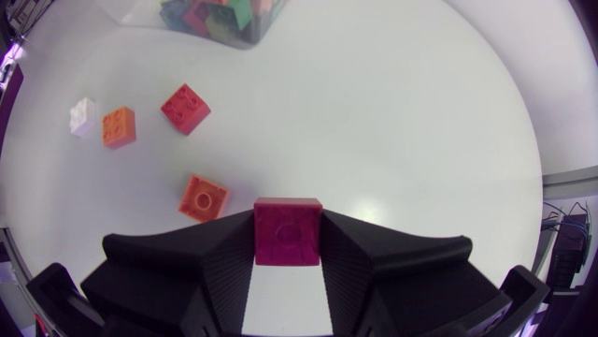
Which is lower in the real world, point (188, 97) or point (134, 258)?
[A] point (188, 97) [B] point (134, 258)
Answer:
A
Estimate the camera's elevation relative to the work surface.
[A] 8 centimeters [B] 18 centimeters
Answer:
B
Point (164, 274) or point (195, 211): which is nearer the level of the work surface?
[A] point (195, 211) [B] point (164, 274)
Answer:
A
